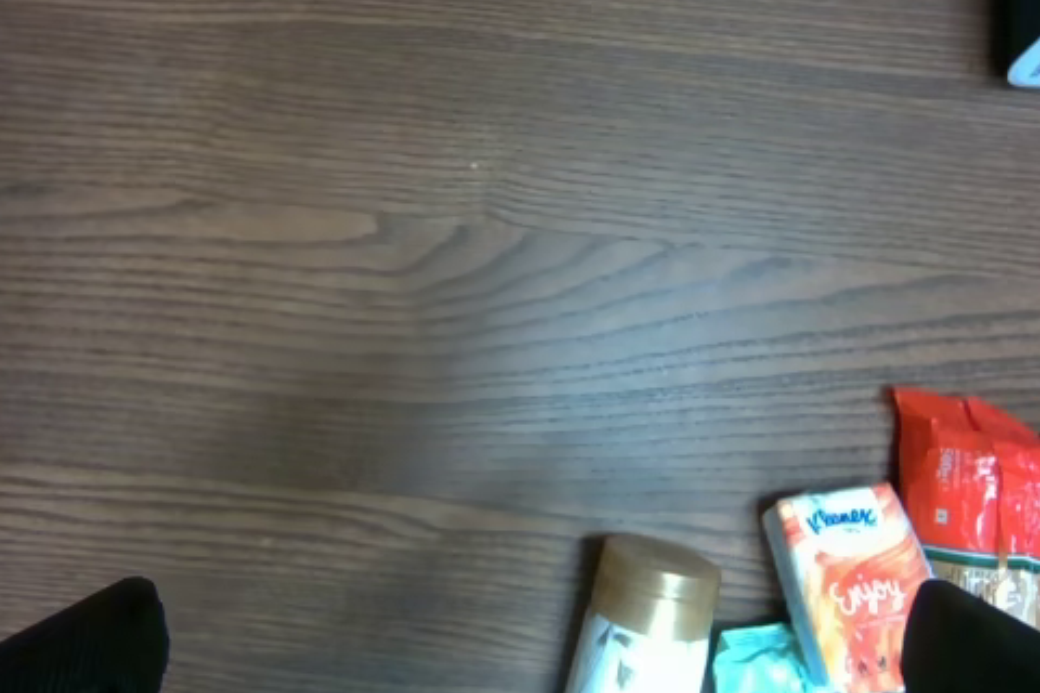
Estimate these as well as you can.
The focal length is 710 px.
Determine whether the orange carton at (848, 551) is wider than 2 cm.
yes
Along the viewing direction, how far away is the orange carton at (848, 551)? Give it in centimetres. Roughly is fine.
28
